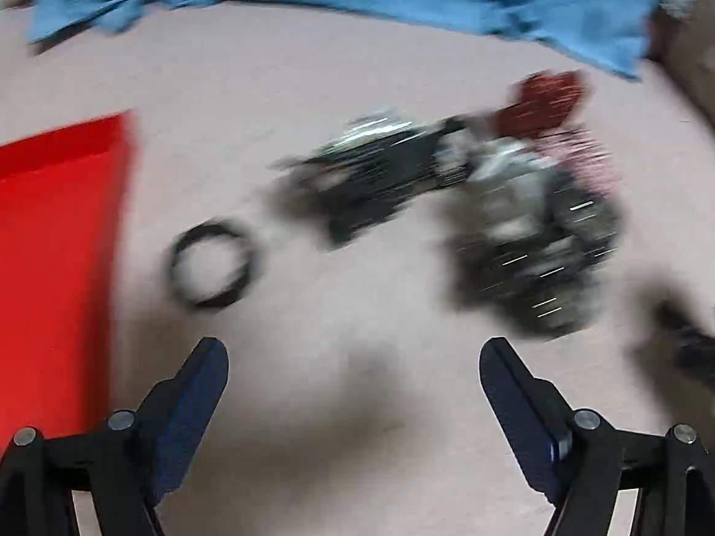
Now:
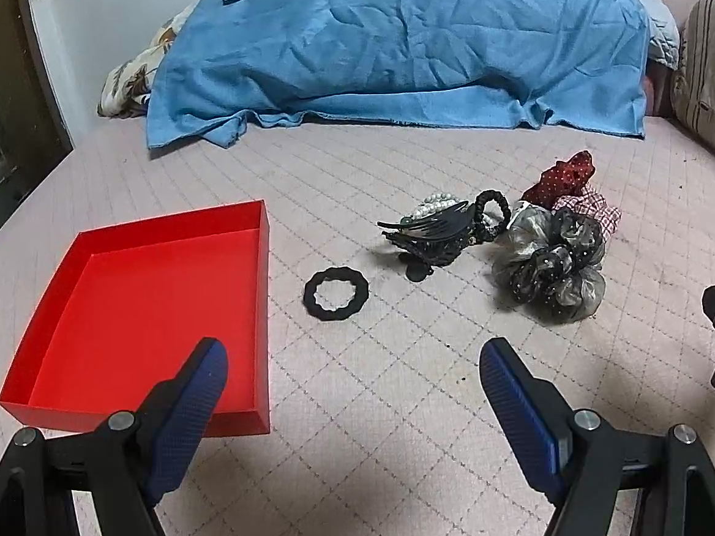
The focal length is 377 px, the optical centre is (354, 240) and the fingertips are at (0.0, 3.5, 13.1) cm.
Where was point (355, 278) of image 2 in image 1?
[243, 239]
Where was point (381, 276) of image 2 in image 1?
[281, 237]
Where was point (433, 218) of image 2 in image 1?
[367, 151]
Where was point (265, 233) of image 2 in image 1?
[124, 160]
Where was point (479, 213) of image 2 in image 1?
[434, 151]
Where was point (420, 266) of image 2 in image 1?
[341, 223]
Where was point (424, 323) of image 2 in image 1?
[341, 326]
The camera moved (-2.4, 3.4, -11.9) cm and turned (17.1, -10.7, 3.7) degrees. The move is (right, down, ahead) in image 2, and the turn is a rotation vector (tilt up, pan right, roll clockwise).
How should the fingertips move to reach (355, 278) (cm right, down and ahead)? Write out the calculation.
Match in image 1: (243, 239)
Lens distortion: small
With the camera's turn undone = (243, 239) rotated by (-17.1, 10.7, -3.7) degrees = (317, 358)
Disparity in y = 358 - 278 = 80 px
Pixels from centre = 358 - 240 = 118 px
Depth = (focal length × move down - pixels from centre × move ahead) / disparity = (377 × 3.4 - 118 × (-11.9)) / 80 = (1281.8 - (-1404.2)) / 80 = 2686 / 80 = 33.6 cm
Right of the camera = (x - centre x) × depth / focal length = (355 - 354) × 33.6 / 377 = 0.1 cm
Down from the camera = (y - centre y) × depth / focal length = (278 - 240) × 33.6 / 377 = 3.4 cm
Offset = (right, down, depth) - fingertips = (0.1, 3.4, 33.6) - (0.0, 3.5, 13.1) = (0.1, -0.1, 20.5) cm
Is that point where the fingertips would close? no
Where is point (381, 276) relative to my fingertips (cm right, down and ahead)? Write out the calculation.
Match in image 1: (281, 237)
Lens distortion: small
With the camera's turn undone = (281, 237) rotated by (-17.1, 10.7, -3.7) degrees = (355, 355)
Disparity in y = 355 - 276 = 79 px
Pixels from centre = 355 - 240 = 115 px
Depth = (focal length × move down - pixels from centre × move ahead) / disparity = (377 × 3.4 - 115 × (-11.9)) / 79 = (1281.8 - (-1368.5)) / 79 = 2650.3 / 79 = 33.5 cm
Right of the camera = (x - centre x) × depth / focal length = (381 - 354) × 33.5 / 377 = 2.4 cm
Down from the camera = (y - centre y) × depth / focal length = (276 - 240) × 33.5 / 377 = 3.2 cm
Offset = (right, down, depth) - fingertips = (2.4, 3.2, 33.5) - (0.0, 3.5, 13.1) = (2.4, -0.3, 20.4) cm
Is that point where the fingertips would close? no
